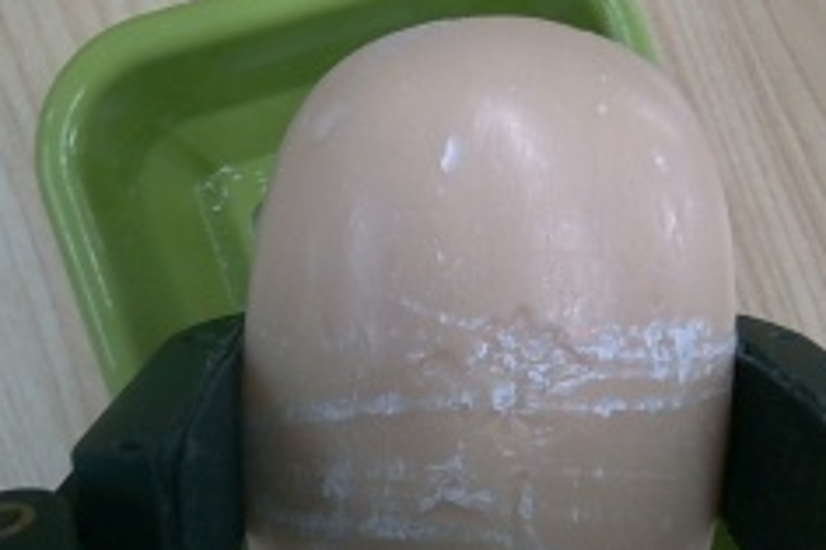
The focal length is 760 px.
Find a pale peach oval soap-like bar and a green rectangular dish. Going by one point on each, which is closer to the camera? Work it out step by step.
Pale peach oval soap-like bar: at (491, 306), depth ≈ 7.6 cm
Green rectangular dish: at (176, 92), depth ≈ 11.8 cm
Compare the depths: 7.6 < 11.8
Closer to the camera: pale peach oval soap-like bar
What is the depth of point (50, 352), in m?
0.139
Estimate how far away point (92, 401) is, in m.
0.140
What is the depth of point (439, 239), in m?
0.077
